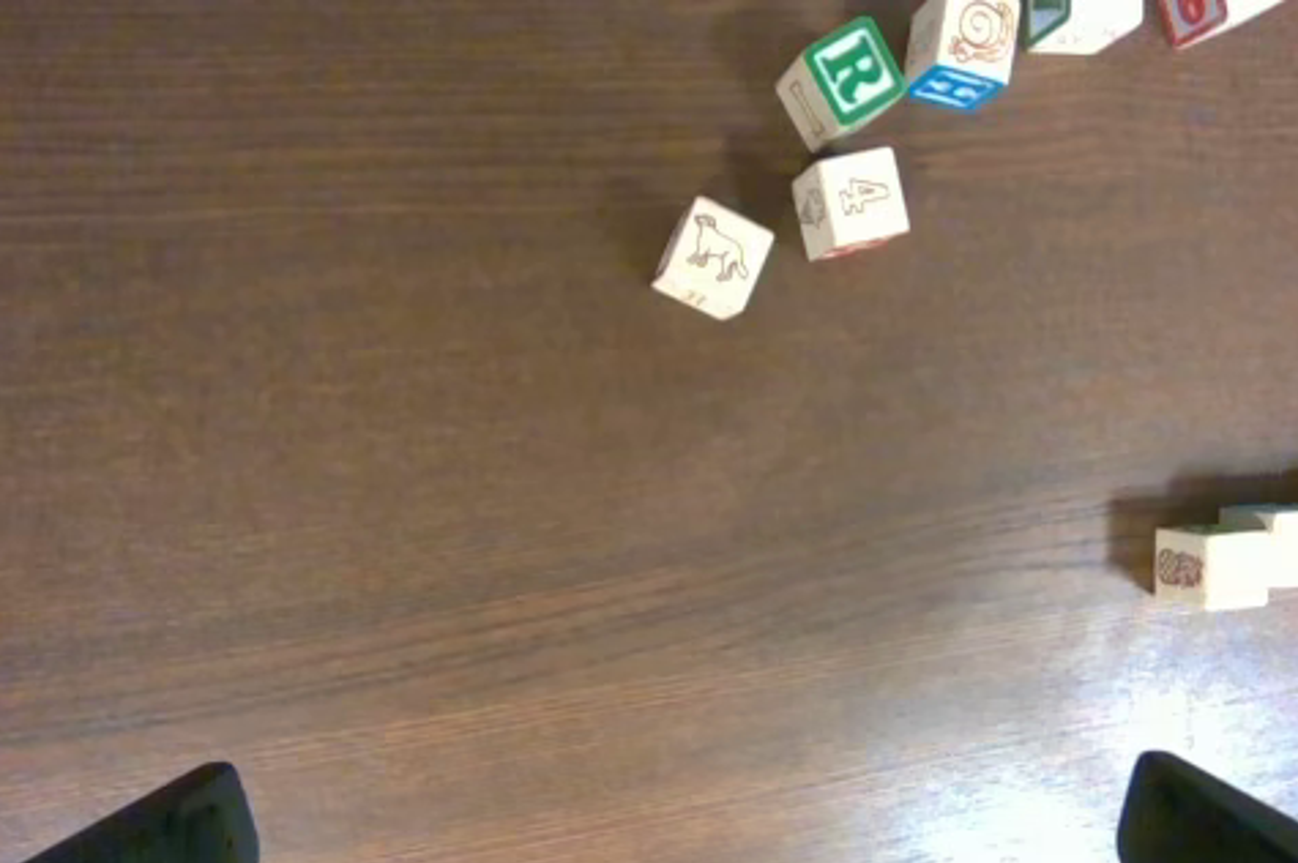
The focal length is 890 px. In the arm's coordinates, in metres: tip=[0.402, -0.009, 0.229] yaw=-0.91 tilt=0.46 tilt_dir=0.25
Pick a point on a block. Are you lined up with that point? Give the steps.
Block: pixel (851, 208)
Going straight down, the gripper lands at: (565, 559)
Offset right in the image ≈ 0.097 m
Offset up in the image ≈ 0.126 m
Image right, in the arm's axes = (cos(yaw), sin(yaw)) = (cos(-0.91), sin(-0.91)) = (0.614, -0.790)
Image up, in the arm's axes = (-sin(yaw), cos(yaw)) = (0.790, 0.614)
Move = offset right · image right + offset up · image up = 0.097 · (0.614, -0.790) + 0.126 · (0.790, 0.614) = (0.159, 0.001) m
Goal = tip + move = (0.402, -0.009) + (0.159, 0.001) = (0.561, -0.008) m
Distance to move = √(0.159² + 0.001²) = 0.159 m
Lined up (within 0.02 m)? 0.159 ≥ 0.02, so no
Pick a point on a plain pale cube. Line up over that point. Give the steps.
Plain pale cube: pixel (720, 247)
Going straight down, the gripper lands at: (565, 559)
Offset right in the image ≈ 0.050 m
Offset up in the image ≈ 0.110 m
Image right, in the arm's axes = (cos(yaw), sin(yaw)) = (cos(-0.91), sin(-0.91)) = (0.614, -0.790)
Image up, in the arm's axes = (-sin(yaw), cos(yaw)) = (0.790, 0.614)
Move = offset right · image right + offset up · image up = 0.050 · (0.614, -0.790) + 0.110 · (0.790, 0.614) = (0.118, 0.028) m
Goal = tip + move = (0.402, -0.009) + (0.118, 0.028) = (0.520, 0.019) m
Distance to move = √(0.118² + 0.028²) = 0.121 m
Lined up already (within 0.02 m)? 0.121 ≥ 0.02, so no
